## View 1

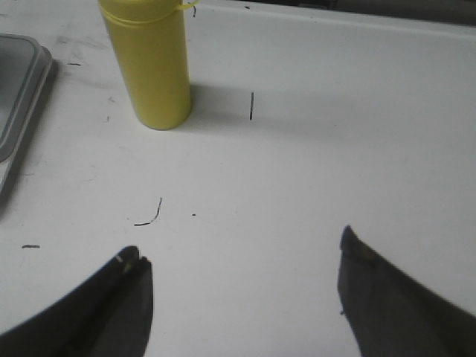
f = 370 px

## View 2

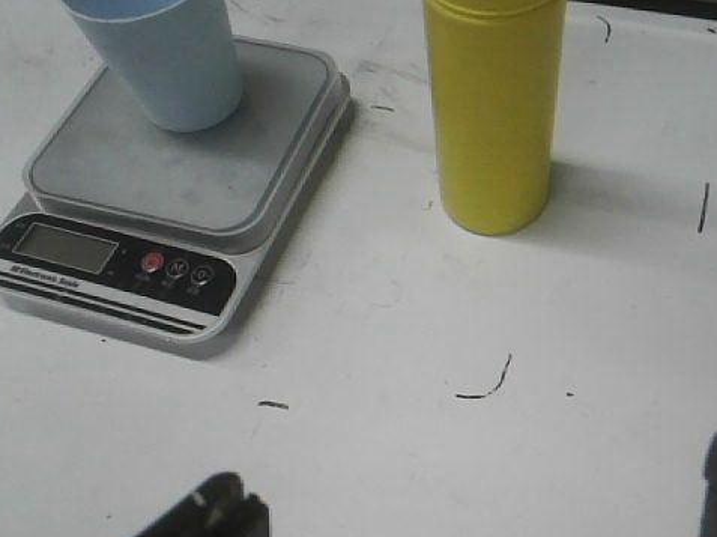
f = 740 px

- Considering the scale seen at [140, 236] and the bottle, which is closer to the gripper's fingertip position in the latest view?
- The bottle
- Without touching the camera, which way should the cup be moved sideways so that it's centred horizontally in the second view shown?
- Right
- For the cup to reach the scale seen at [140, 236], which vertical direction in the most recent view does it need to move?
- Down
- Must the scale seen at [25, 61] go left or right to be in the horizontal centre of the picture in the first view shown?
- Right
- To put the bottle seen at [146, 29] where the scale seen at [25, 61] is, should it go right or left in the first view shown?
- Left
